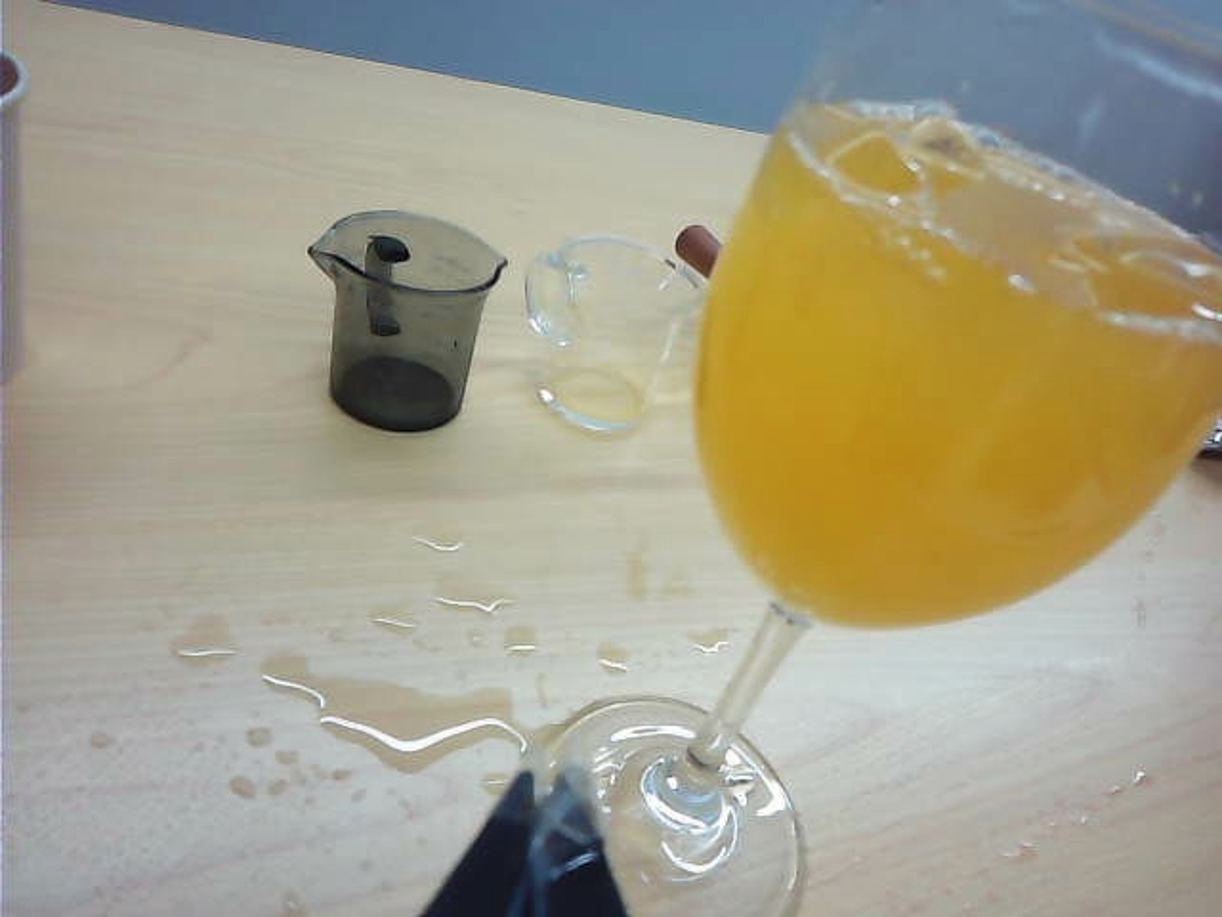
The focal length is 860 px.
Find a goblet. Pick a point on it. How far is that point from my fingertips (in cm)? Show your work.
Where the fingertips would meet: pixel (542, 808), depth ≈ 9.5 cm
Goblet: pixel (936, 365), depth ≈ 10.4 cm
Forward = object depth - fingertip depth = 10.4 - 9.5 = 0.9 cm
Right of the fingertips ≈ 4.6 cm
Down from the fingertips ≈ -4.9 cm
Total distance = sqrt(forward^2 + right^2 + down^2) = sqrt(0.9^2 + 4.6^2 + (-4.9)^2) = 6.8 cm
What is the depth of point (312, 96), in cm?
55.3
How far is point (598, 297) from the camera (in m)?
0.44
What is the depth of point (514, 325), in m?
0.40
